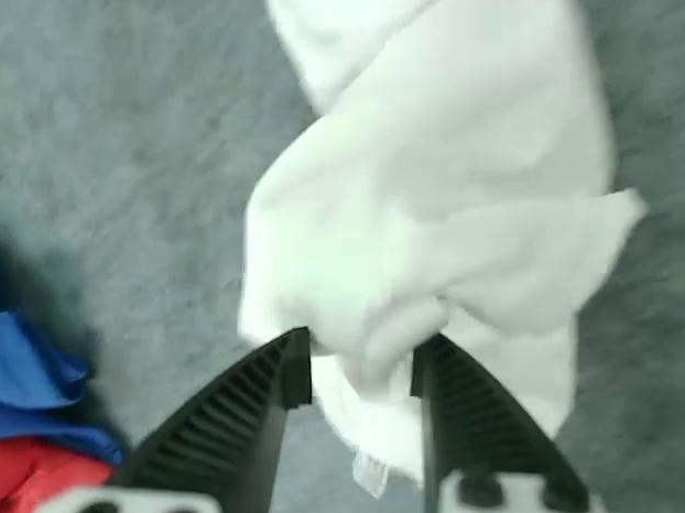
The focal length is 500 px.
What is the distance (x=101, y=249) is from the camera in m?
0.22

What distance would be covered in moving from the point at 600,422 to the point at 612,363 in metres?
0.03

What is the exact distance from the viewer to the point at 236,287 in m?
0.22

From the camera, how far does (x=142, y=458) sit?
84 mm

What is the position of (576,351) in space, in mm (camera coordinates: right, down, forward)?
(96, 39, 205)

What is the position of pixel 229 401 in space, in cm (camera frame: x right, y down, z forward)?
(-2.3, 2.9, 10.1)

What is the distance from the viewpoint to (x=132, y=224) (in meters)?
0.22

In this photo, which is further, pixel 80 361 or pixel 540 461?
pixel 80 361

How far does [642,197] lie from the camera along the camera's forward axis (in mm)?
196

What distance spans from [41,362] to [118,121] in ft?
0.34

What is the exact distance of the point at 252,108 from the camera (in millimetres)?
210

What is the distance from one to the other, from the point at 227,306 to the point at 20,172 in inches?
4.41

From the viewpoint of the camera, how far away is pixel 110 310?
226 mm

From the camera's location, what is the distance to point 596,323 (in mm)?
203

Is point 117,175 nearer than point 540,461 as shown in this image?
No

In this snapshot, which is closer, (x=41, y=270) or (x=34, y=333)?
(x=34, y=333)

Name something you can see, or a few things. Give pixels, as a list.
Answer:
- white shirt (431, 202)

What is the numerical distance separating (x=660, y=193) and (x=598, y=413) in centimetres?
9.2
